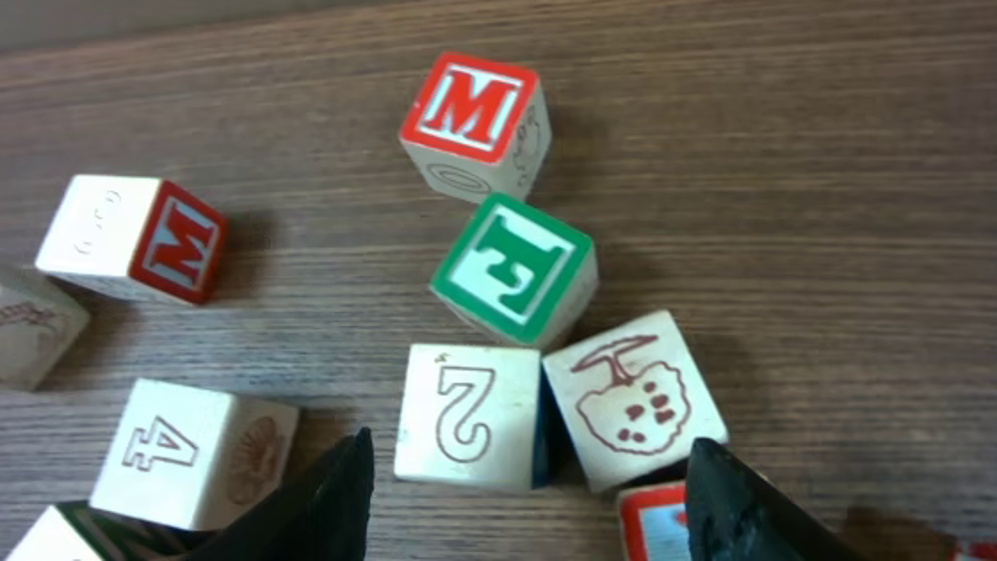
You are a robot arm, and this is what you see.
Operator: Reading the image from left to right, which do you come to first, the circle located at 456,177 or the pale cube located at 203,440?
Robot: the pale cube
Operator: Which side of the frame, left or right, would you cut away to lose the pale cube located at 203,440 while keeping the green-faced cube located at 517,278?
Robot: left
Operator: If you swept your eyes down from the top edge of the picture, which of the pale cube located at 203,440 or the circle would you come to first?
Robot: the circle
